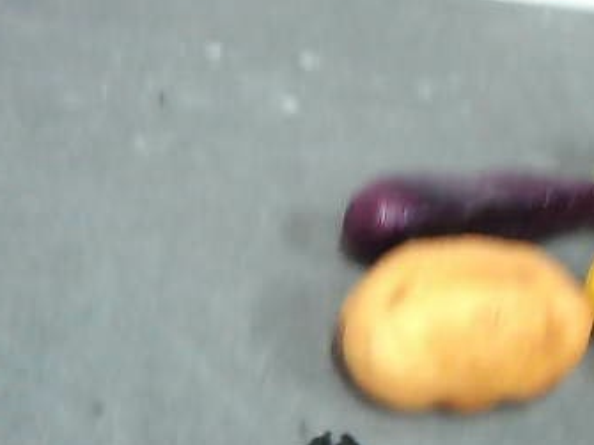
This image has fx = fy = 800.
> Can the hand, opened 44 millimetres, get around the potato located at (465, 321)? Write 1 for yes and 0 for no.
0
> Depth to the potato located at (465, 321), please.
About 273 millimetres.
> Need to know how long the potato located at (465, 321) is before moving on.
About 92 millimetres.
